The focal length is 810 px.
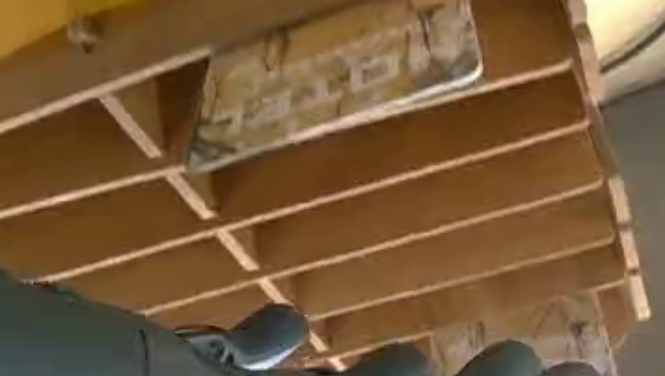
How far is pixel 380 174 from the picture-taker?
219 millimetres

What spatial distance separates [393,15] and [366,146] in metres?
0.059

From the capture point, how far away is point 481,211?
228 millimetres

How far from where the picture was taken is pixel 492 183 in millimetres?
228

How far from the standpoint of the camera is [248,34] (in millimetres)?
181

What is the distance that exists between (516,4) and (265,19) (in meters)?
0.062

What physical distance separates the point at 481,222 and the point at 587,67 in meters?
0.077

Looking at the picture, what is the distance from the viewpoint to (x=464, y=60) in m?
0.154

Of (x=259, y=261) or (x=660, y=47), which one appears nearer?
(x=259, y=261)

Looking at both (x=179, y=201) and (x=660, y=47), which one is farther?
(x=660, y=47)

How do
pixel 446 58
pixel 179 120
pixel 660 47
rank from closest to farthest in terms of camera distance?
1. pixel 446 58
2. pixel 179 120
3. pixel 660 47

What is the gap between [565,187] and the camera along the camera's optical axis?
0.221 meters

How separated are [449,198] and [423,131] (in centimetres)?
2.4

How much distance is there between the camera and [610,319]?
26.4 cm

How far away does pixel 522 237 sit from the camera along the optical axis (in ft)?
0.809

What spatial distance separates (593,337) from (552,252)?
0.106 ft

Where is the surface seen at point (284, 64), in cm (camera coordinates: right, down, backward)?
(-1.0, -2.7, -17.4)

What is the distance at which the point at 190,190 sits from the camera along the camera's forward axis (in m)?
0.220

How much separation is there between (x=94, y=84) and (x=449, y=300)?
0.139 metres

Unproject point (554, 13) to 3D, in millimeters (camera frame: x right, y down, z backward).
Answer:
(54, -42, -189)

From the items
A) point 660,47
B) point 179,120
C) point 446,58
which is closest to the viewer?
point 446,58

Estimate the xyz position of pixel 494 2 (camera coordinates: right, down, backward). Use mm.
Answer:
(41, -46, -197)

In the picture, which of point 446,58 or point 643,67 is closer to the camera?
point 446,58
